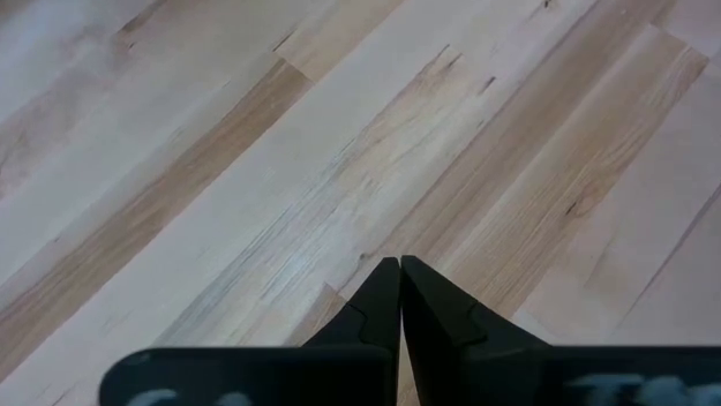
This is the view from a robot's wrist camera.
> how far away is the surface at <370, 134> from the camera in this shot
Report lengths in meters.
~0.229 m
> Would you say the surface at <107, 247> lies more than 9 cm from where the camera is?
yes
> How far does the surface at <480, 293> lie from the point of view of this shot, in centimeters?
~19.9 cm
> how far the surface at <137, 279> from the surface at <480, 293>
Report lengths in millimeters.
~190 mm
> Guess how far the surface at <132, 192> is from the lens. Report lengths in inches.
~8.8 in
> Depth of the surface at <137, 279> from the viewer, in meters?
~0.208 m
